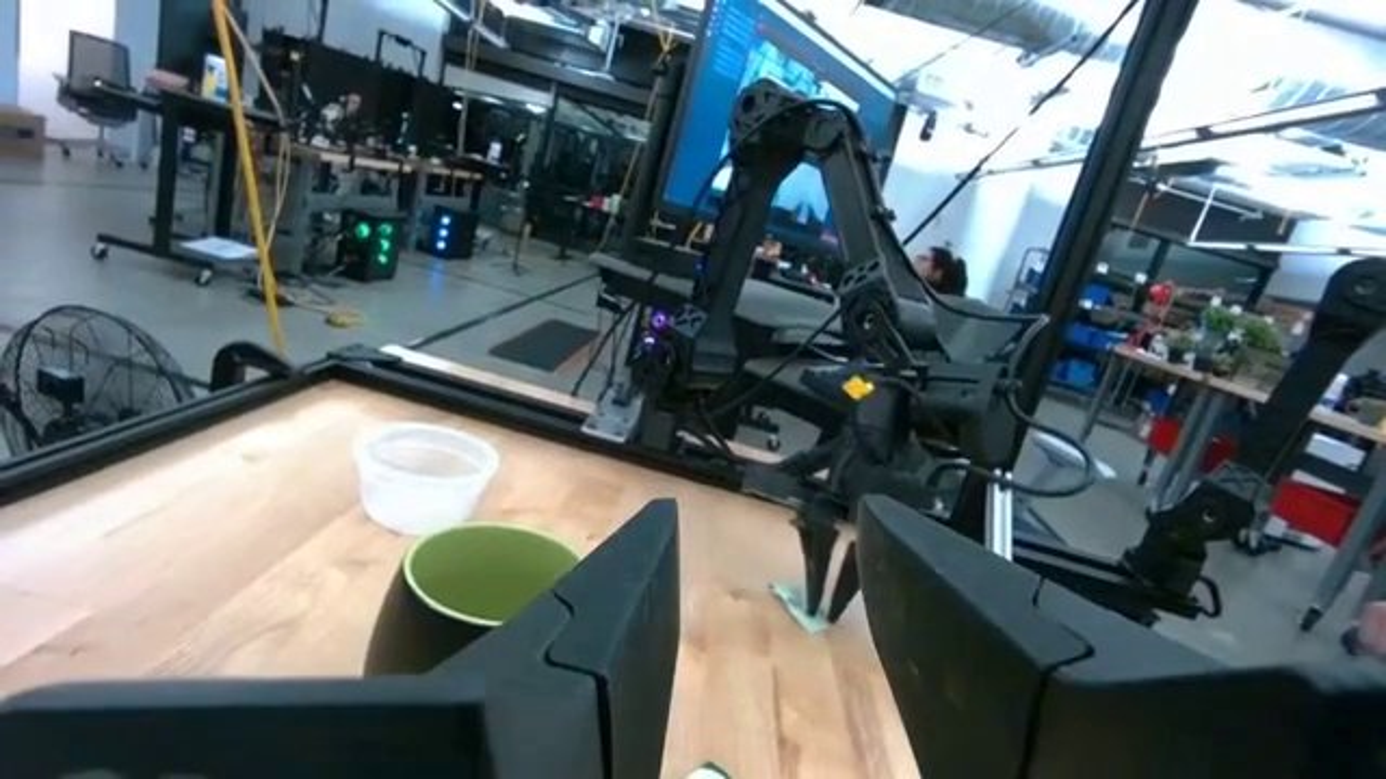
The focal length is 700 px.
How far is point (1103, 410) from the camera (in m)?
4.322
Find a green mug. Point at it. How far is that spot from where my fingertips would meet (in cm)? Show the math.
Where the fingertips would meet: pixel (764, 519), depth ~ 11.0 cm
Green mug: pixel (479, 570), depth ~ 34.7 cm
Ahead = object depth - fingertip depth = 34.7 - 11.0 = 23.7 cm
Right of the fingertips ~ -11.9 cm
Down from the fingertips ~ 6.7 cm
Distance = sqrt(ahead**2 + right**2 + down**2) = sqrt(23.7**2 + (-11.9)**2 + 6.7**2) = 27.4 cm
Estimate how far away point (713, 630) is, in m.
0.505
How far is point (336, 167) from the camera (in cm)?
374.5
